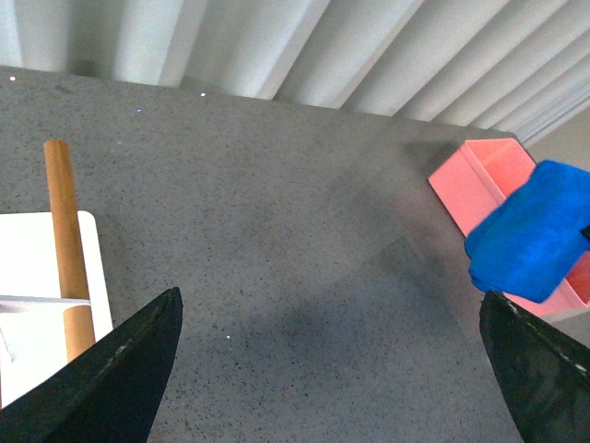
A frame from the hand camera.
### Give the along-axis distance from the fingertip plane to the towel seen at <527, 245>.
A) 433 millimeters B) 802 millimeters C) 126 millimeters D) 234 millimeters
D

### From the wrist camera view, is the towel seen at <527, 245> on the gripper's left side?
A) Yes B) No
B

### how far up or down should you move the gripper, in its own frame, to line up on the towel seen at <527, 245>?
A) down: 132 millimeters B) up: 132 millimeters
A

